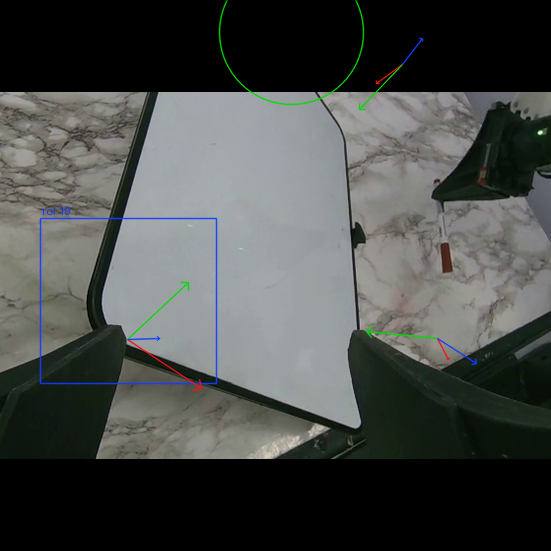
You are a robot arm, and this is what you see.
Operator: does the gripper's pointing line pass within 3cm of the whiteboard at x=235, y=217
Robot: Nope.
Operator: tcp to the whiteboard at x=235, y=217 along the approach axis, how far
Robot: I'd say 14.1cm.
